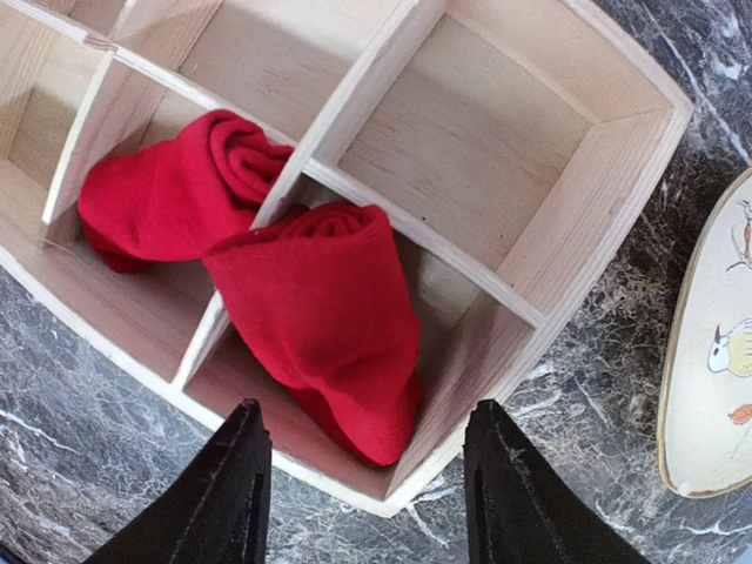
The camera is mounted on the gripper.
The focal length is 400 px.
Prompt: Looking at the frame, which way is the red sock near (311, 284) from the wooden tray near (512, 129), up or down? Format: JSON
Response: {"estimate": "down"}

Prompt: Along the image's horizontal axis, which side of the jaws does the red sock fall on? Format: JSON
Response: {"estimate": "left"}

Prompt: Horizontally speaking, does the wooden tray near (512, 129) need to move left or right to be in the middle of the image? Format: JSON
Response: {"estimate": "left"}

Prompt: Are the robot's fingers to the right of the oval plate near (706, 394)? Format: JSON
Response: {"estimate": false}

